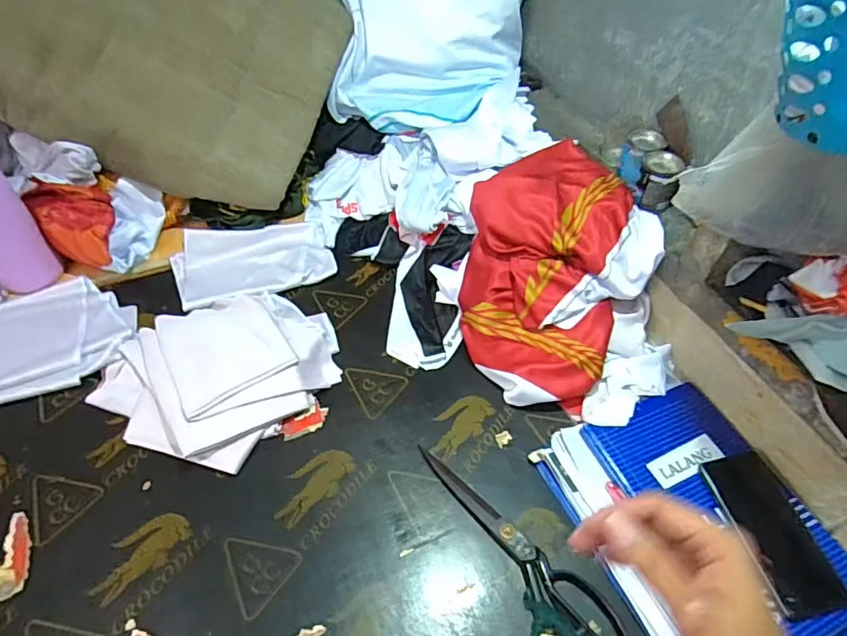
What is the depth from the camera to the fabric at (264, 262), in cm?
85.9
